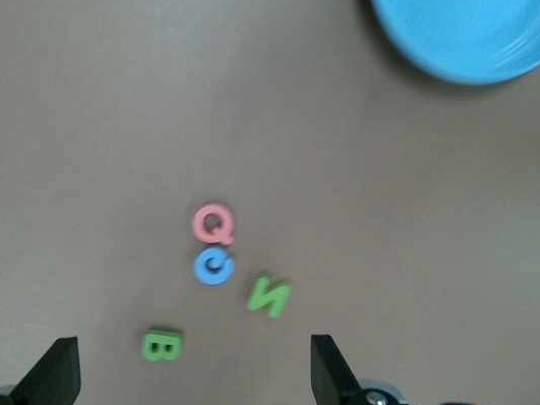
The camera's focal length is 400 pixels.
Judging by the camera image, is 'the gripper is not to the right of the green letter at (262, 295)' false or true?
true
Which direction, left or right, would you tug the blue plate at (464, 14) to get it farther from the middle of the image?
right
